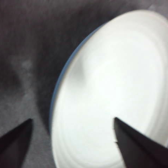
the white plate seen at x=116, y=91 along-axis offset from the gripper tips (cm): 6.0
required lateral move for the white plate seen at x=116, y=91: right
